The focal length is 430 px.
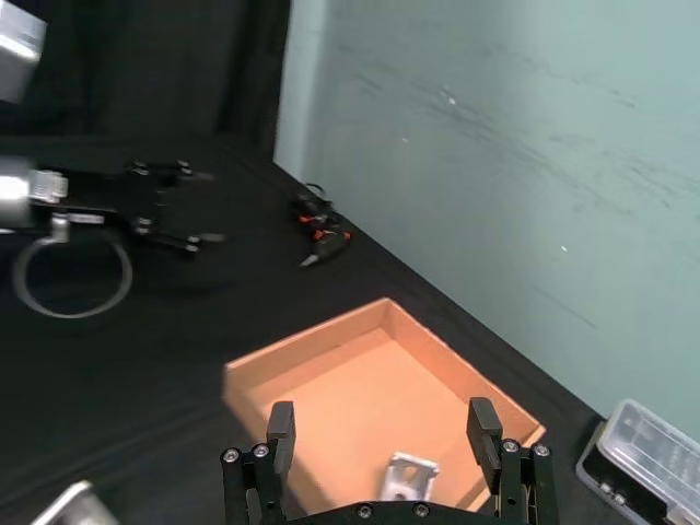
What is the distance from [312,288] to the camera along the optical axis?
525 mm

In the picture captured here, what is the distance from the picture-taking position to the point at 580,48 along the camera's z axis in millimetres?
641

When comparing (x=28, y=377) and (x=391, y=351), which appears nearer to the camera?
(x=28, y=377)

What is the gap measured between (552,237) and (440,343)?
405 millimetres

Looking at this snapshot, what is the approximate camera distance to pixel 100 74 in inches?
29.63

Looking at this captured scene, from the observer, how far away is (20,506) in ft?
0.878

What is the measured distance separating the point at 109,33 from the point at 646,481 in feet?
3.103

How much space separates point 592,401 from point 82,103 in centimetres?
104.2

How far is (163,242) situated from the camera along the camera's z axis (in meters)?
0.367

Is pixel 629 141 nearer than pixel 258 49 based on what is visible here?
Yes

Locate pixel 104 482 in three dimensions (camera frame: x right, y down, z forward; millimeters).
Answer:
(-167, 149, 290)

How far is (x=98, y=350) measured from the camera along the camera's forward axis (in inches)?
14.73

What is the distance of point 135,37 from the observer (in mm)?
749

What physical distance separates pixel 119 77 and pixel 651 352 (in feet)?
3.291

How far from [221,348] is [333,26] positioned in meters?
0.880

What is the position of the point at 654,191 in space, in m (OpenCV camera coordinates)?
(0.435, -0.102, 0.608)

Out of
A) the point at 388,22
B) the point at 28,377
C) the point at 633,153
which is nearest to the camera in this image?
the point at 28,377

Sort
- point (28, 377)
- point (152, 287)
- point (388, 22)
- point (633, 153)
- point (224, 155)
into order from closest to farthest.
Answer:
point (28, 377), point (152, 287), point (633, 153), point (224, 155), point (388, 22)

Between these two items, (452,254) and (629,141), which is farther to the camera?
(452,254)

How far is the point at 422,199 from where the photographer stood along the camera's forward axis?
3.027 feet

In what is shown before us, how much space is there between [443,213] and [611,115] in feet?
1.128

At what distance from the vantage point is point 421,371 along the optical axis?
45.2cm

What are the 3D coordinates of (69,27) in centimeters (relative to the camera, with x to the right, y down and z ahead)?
(-45.3, -38.2, 69.2)
